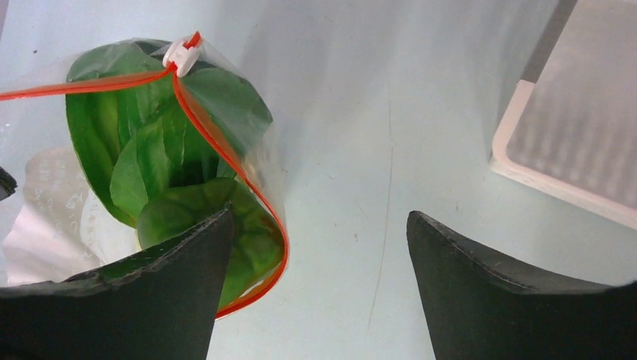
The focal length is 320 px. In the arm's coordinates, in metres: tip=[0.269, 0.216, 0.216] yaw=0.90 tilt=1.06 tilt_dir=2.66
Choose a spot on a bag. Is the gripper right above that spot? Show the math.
Bag: at (158, 157)
Going straight down, the gripper lands at: (382, 223)
Error right in the image: about -0.081 m
Error up in the image: about 0.030 m
Image right, in the arm's axes = (cos(yaw), sin(yaw)) = (cos(0.90), sin(0.90)) = (0.622, 0.783)
Image up, in the arm's axes = (-sin(yaw), cos(yaw)) = (-0.783, 0.622)
Move = error right * image right + error up * image up = -0.081 * (0.622, 0.783) + 0.030 * (-0.783, 0.622) = (-0.074, -0.045) m
Target = tip + move = (0.269, 0.216) + (-0.074, -0.045) = (0.195, 0.171) m
Distance to move = sqrt((-0.074)^2 + (-0.045)^2) = 0.087 m
Lined up (within 0.02 m)? 0.087 >= 0.02, so no
